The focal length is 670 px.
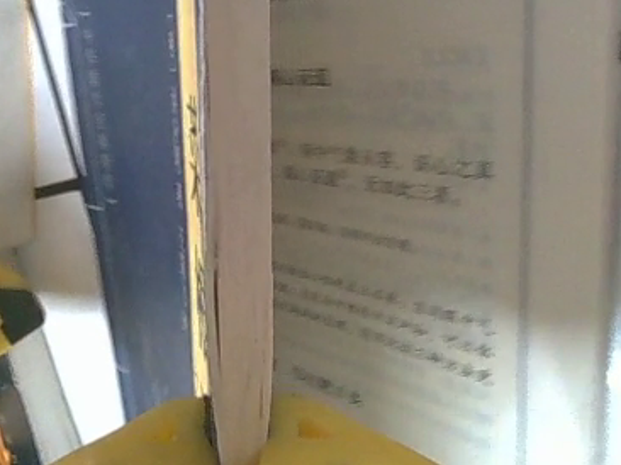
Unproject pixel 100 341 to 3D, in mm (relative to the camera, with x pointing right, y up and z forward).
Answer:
(-68, -36, 214)

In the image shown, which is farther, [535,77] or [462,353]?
[462,353]

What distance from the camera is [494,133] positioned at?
0.112 metres

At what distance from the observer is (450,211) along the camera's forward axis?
121 millimetres

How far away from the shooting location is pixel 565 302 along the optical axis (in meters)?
0.113

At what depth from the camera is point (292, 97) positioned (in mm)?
135

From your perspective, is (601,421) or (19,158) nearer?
(601,421)

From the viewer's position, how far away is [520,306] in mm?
118

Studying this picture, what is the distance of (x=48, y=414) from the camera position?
24.2cm

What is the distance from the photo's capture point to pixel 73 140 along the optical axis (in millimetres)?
191

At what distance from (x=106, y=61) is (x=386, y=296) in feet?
0.311

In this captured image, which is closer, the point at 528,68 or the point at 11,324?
the point at 528,68

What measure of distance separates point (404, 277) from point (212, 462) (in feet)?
0.220

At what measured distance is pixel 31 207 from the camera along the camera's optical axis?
21.7 cm

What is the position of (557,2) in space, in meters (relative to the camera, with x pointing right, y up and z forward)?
(0.036, 0.033, 0.100)

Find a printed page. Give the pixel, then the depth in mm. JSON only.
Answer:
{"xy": [411, 202], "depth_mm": 126}

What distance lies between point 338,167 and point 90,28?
84 mm

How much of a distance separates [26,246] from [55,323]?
0.029m
